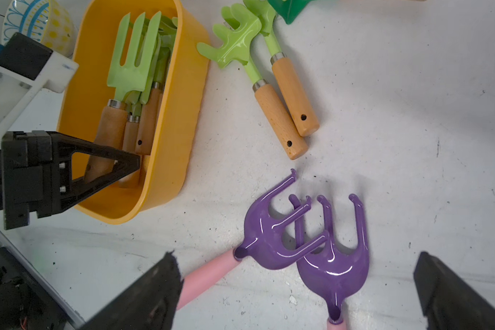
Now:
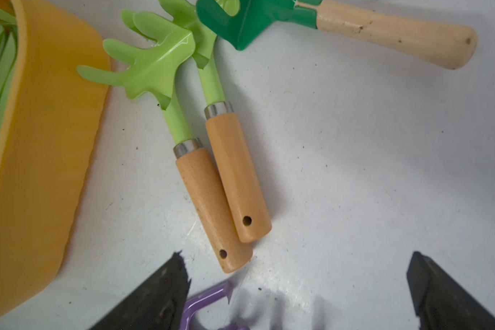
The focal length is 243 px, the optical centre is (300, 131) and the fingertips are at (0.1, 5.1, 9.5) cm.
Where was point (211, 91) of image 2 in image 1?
[273, 47]
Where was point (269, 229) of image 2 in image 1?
[318, 126]
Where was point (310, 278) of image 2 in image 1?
[349, 161]
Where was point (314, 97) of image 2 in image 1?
[339, 42]
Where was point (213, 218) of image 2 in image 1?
[281, 122]
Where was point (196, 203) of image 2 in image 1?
[269, 115]
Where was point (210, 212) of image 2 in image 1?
[278, 118]
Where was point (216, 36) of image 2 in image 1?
[274, 18]
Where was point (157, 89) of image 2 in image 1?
[239, 58]
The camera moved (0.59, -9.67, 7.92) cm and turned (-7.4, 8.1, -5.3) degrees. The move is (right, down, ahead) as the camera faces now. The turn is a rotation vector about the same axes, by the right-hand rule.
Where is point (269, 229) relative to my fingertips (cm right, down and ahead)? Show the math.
In image 1: (318, 126)
Lens distortion: small
Corrected for the turn = (318, 126) rotated by (7.4, -8.1, 5.3) degrees = (285, 94)
Disparity in y = 94 - 229 = -135 px
Pixels from centre = 94 - 131 = -37 px
Depth = (focal length * move down - pixels from centre * move ahead) / disparity = (243 * (-9.67) - (-37) * 7.92) / (-135) = (-2349.81 - (-293.04)) / (-135) = -2056.77 / (-135) = 15.2 cm
Right of the camera: about -1.9 cm
Down from the camera: about 5.8 cm
Offset = (right, down, depth) - fingertips = (-1.9, 5.8, 15.2) - (0.1, 5.1, 9.5) = (-2.0, 0.7, 5.7) cm
Between the fingers? no
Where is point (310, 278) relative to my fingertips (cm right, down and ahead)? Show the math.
In image 1: (349, 161)
Lens distortion: small
Corrected for the turn = (349, 161) rotated by (7.4, -8.1, 5.3) degrees = (312, 132)
Disparity in y = 132 - 278 = -146 px
Pixels from centre = 132 - 131 = 1 px
Depth = (focal length * move down - pixels from centre * move ahead) / disparity = (243 * (-9.67) - 1 * 7.92) / (-146) = (-2349.81 - 7.92) / (-146) = -2357.73 / (-146) = 16.1 cm
Right of the camera: about 0.7 cm
Down from the camera: about 9.1 cm
Offset = (right, down, depth) - fingertips = (0.7, 9.1, 16.1) - (0.1, 5.1, 9.5) = (0.6, 4.0, 6.6) cm
Between the fingers? no
